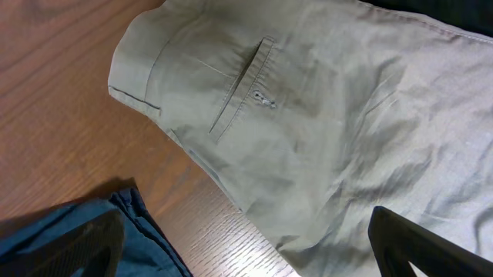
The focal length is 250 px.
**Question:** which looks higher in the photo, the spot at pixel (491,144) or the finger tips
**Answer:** the spot at pixel (491,144)

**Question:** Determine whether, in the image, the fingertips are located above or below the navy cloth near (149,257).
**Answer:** above

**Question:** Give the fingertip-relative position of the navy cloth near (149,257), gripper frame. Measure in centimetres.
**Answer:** left 11.2 centimetres, down 17.9 centimetres, forward 13.5 centimetres

